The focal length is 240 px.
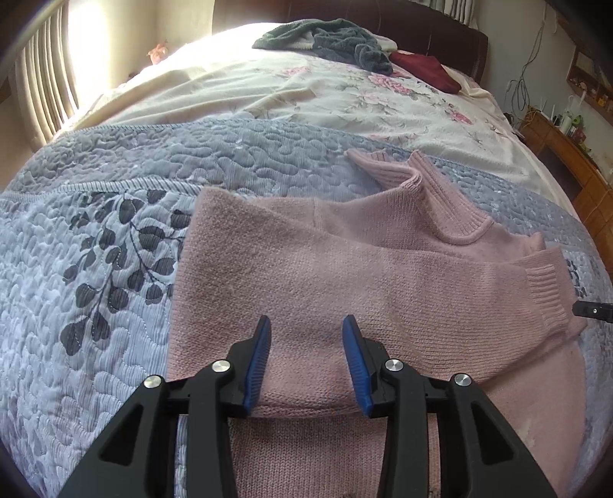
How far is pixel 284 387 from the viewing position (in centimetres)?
10.8

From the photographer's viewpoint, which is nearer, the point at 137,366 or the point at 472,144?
the point at 137,366

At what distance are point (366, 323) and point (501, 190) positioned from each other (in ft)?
1.34

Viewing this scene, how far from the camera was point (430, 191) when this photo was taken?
10.68 inches

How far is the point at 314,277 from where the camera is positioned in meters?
0.16

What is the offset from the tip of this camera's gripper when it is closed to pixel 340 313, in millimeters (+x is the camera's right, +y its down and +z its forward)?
(22, -1, 15)

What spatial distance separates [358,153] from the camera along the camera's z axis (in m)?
0.27

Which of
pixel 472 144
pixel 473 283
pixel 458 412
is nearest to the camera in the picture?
pixel 458 412

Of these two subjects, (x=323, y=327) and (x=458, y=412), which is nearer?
(x=458, y=412)

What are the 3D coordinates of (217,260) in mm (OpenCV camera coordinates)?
(-55, 0, 138)

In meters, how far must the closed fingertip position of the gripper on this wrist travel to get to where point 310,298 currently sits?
0.02

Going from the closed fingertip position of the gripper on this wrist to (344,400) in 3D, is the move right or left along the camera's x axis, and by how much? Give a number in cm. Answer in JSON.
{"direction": "right", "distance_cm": 2.0}

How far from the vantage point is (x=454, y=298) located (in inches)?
6.69

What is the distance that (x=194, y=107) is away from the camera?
295 mm

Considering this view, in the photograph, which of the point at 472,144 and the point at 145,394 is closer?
the point at 145,394

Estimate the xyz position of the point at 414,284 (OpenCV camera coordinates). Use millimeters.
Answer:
(87, 19, 173)

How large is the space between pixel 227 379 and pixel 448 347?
0.15 m

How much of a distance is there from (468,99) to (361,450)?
1.31 m

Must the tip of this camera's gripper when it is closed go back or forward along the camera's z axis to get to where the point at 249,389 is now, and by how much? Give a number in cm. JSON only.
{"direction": "back", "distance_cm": 6.1}

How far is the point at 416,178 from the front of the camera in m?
0.19

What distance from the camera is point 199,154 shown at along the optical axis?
8.55 inches

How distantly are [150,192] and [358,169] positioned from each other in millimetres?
238

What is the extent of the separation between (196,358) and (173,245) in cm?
10.0

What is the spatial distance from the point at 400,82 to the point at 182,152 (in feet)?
2.42

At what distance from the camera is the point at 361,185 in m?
0.26

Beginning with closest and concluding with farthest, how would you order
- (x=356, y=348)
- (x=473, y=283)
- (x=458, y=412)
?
(x=458, y=412) < (x=356, y=348) < (x=473, y=283)

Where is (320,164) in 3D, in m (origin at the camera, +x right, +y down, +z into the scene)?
(0.017, -0.114, 0.260)
